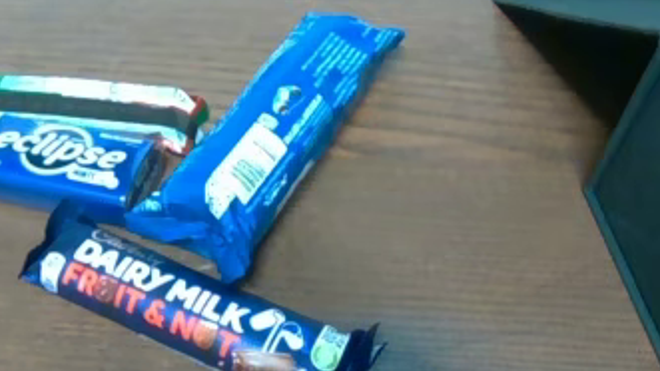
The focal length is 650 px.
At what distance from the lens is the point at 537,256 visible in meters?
0.29

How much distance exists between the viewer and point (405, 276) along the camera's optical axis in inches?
10.72

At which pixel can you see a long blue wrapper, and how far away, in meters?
(274, 132), 0.264 meters

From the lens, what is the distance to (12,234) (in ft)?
0.88

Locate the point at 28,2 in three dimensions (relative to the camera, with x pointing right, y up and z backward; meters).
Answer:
(-0.190, 0.115, -0.396)

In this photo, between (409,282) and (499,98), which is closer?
(409,282)

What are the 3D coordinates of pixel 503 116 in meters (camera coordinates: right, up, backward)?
(0.088, 0.035, -0.350)

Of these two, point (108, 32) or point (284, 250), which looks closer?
point (284, 250)

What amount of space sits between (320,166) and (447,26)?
14.6 cm

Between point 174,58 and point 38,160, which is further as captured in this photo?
point 174,58

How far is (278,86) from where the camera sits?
28.3cm

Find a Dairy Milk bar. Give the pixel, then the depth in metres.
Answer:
(194,304), 0.232 metres

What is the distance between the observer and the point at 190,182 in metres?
0.24

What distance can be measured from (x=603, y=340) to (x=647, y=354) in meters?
0.02

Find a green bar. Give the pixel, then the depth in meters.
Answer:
(64, 92), 0.305 meters

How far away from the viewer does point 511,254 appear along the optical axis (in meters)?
0.28

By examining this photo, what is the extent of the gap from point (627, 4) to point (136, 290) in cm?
30.1

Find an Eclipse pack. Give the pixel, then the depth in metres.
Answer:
(64, 162), 0.269 metres

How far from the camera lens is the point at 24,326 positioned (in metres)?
0.24

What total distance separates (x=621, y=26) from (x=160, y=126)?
0.659ft

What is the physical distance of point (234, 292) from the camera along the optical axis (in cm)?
23.8
